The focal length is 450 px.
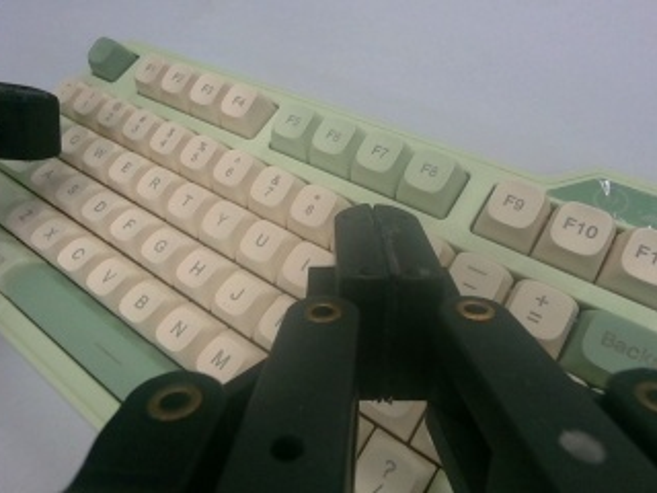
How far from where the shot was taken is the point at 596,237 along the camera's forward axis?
4.68 inches

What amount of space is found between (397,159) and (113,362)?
111 millimetres

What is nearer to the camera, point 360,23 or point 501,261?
point 501,261

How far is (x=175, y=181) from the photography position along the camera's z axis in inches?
6.81

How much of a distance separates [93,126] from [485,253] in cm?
18.0

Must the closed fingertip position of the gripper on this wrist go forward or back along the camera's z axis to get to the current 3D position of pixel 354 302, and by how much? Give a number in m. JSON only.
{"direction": "back", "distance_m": 0.039}

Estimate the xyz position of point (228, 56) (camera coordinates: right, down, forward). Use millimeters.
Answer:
(-59, -113, 266)

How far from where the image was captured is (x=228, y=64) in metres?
0.26

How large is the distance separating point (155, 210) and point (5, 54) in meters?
0.25

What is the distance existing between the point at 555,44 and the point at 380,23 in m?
0.09

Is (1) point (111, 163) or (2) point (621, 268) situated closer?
(2) point (621, 268)

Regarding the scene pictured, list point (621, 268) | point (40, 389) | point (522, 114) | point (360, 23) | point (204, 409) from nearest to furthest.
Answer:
point (204, 409)
point (621, 268)
point (40, 389)
point (522, 114)
point (360, 23)

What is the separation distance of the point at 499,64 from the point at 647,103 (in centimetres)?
6.7

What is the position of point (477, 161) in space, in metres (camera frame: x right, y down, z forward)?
(0.051, -0.029, 0.151)

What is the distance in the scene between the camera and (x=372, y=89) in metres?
0.23

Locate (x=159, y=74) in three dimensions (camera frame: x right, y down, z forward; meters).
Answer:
(-0.076, -0.077, 0.202)

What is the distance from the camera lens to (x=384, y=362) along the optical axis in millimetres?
77

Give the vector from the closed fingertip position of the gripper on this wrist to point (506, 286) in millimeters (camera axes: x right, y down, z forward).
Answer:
(38, 5, 12)

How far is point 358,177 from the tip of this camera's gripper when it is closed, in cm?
5.3

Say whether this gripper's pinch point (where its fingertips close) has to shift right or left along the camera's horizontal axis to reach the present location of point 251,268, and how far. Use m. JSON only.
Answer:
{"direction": "left", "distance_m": 0.037}

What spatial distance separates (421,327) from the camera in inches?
2.92

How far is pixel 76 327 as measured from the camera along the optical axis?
0.500 feet

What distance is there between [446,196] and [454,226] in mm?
10

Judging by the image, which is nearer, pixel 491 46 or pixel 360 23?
pixel 491 46

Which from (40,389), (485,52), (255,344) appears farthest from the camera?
(485,52)

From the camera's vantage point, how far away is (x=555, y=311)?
11.4 cm

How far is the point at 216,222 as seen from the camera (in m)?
0.16
